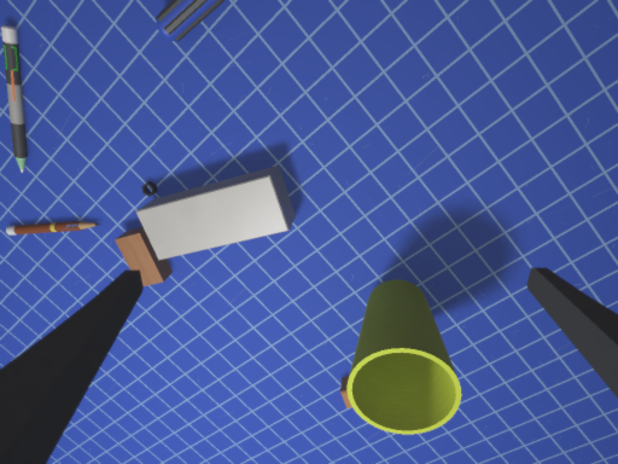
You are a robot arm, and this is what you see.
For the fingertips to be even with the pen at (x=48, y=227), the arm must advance 21.8 centimetres.
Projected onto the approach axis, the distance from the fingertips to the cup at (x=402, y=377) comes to 12.1 centimetres.
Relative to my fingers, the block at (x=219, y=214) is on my left.
